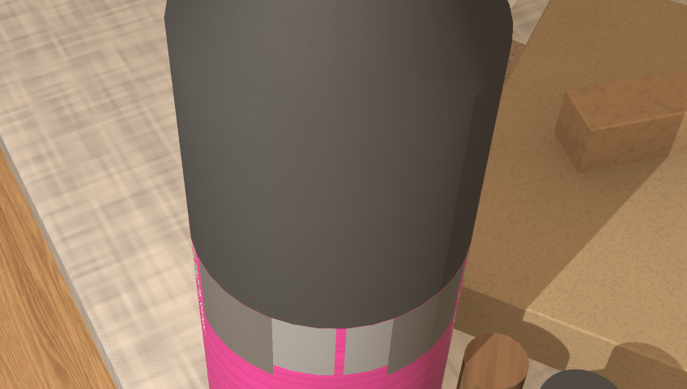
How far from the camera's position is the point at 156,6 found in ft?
2.046

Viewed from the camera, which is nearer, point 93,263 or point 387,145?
point 387,145

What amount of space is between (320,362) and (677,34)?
11.73 inches

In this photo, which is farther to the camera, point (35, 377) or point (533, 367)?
point (35, 377)

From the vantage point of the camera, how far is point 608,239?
41.4cm

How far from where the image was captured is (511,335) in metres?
0.405

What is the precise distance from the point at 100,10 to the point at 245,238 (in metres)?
0.394

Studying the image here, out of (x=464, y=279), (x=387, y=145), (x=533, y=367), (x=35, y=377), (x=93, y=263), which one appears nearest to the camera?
(x=387, y=145)

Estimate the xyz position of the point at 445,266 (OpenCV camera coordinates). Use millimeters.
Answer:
(29, 20, 287)

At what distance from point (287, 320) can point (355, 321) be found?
1.9cm

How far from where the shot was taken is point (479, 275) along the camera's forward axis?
1.310 feet

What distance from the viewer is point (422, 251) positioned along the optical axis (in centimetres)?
27.1

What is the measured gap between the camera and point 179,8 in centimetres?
24.3

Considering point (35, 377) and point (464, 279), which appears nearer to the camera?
point (464, 279)

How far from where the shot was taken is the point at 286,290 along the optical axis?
275 mm

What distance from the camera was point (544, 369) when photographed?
460 millimetres

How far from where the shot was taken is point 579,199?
0.428 meters

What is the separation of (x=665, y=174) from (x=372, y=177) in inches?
9.45

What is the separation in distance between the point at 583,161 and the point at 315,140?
9.04 inches

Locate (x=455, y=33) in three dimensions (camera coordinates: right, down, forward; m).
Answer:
(0.025, -0.036, 0.230)

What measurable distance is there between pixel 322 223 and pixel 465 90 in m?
0.049

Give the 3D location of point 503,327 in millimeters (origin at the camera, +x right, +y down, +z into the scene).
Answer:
(64, 53, 404)

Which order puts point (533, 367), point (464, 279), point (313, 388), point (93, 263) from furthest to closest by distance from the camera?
point (93, 263) → point (533, 367) → point (464, 279) → point (313, 388)
